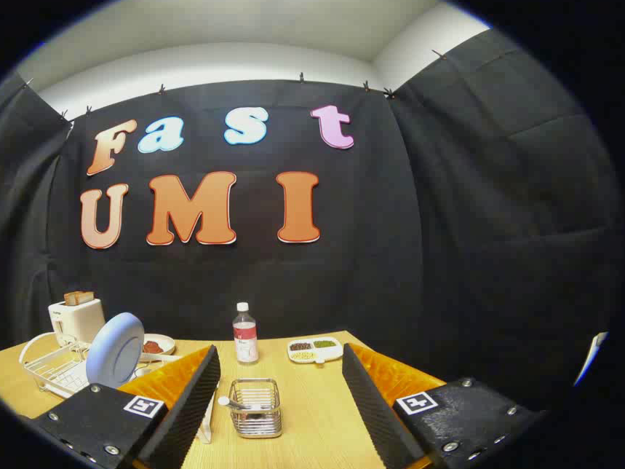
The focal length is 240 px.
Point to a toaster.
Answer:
(76, 318)

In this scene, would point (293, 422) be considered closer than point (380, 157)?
Yes

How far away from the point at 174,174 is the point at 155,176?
90mm

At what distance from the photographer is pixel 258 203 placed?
0.85 metres

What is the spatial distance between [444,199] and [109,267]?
138.4 centimetres

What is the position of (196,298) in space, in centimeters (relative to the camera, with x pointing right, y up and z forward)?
(-41.4, -26.6, 76.0)

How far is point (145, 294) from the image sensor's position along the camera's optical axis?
718 millimetres

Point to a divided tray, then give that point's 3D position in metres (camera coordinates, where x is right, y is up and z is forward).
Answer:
(315, 349), at (0.018, -0.364, 0.590)

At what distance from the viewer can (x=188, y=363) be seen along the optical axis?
0.331 feet

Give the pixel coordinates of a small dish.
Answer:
(161, 341)

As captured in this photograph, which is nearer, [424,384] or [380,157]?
[424,384]

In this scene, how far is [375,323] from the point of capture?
2.857 feet

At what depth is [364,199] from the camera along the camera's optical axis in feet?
3.07

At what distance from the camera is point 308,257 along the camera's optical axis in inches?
34.01

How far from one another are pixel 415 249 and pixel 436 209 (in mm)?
207

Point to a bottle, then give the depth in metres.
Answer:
[244,333], 0.516 metres

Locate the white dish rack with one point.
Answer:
(50, 365)

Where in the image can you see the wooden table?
(316,445)

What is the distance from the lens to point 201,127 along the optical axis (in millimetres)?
852

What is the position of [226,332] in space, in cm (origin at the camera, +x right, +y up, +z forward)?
(-30.7, -41.1, 76.3)

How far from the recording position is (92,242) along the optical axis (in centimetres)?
68.6

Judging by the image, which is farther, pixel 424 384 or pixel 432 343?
pixel 432 343

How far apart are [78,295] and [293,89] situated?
1331 millimetres
